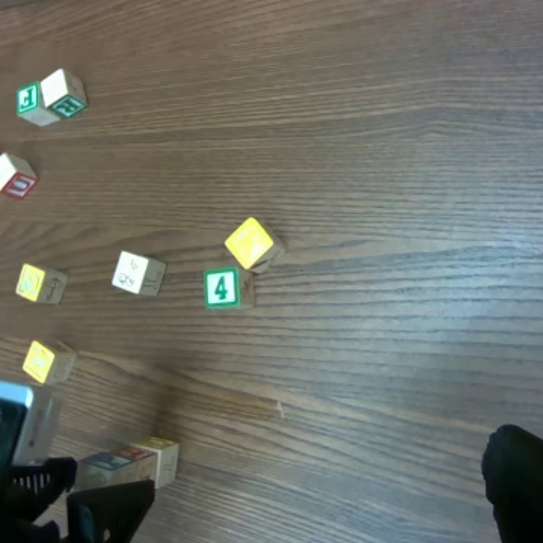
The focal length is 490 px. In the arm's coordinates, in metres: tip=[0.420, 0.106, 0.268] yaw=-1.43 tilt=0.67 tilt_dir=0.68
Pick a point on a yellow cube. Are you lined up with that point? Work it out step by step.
Yellow cube: pixel (42, 281)
Where the gripper would land if it went straight down: (398, 367)
Offset right in the picture: about -0.312 m
Offset up in the picture: about 0.071 m
Picture right, in the arm's axes = (cos(yaw), sin(yaw)) = (cos(-1.43), sin(-1.43)) = (0.140, -0.990)
Picture up, in the arm's axes = (-sin(yaw), cos(yaw)) = (0.990, 0.140)
Move = offset right * picture right + offset up * picture up = -0.312 * (0.140, -0.990) + 0.071 * (0.990, 0.140) = (0.027, 0.319) m
New position = tip + move = (0.420, 0.106) + (0.027, 0.319) = (0.447, 0.425) m
Distance to move = sqrt(0.027^2 + 0.319^2) = 0.320 m
Lined up (within 0.02 m)? 0.320 >= 0.02, so no
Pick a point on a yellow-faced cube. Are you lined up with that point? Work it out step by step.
Yellow-faced cube: pixel (254, 246)
Where the gripper would land if it went straight down: (398, 367)
Offset right in the picture: about -0.100 m
Offset up in the picture: about 0.089 m
Picture right, in the arm's axes = (cos(yaw), sin(yaw)) = (cos(-1.43), sin(-1.43)) = (0.140, -0.990)
Picture up, in the arm's axes = (-sin(yaw), cos(yaw)) = (0.990, 0.140)
Move = offset right * picture right + offset up * picture up = -0.100 * (0.140, -0.990) + 0.089 * (0.990, 0.140) = (0.074, 0.111) m
New position = tip + move = (0.420, 0.106) + (0.074, 0.111) = (0.494, 0.217) m
Distance to move = sqrt(0.074^2 + 0.111^2) = 0.133 m
Lined up (within 0.02 m)? 0.133 >= 0.02, so no
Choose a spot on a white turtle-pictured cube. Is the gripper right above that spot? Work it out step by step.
White turtle-pictured cube: pixel (138, 278)
Where the gripper would land if it went straight down: (398, 367)
Offset right in the picture: about -0.205 m
Offset up in the picture: about 0.069 m
Picture right, in the arm's axes = (cos(yaw), sin(yaw)) = (cos(-1.43), sin(-1.43)) = (0.140, -0.990)
Picture up, in the arm's axes = (-sin(yaw), cos(yaw)) = (0.990, 0.140)
Move = offset right * picture right + offset up * picture up = -0.205 * (0.140, -0.990) + 0.069 * (0.990, 0.140) = (0.040, 0.213) m
New position = tip + move = (0.420, 0.106) + (0.040, 0.213) = (0.460, 0.319) m
Distance to move = sqrt(0.040^2 + 0.213^2) = 0.217 m
Lined up (within 0.02 m)? 0.217 >= 0.02, so no
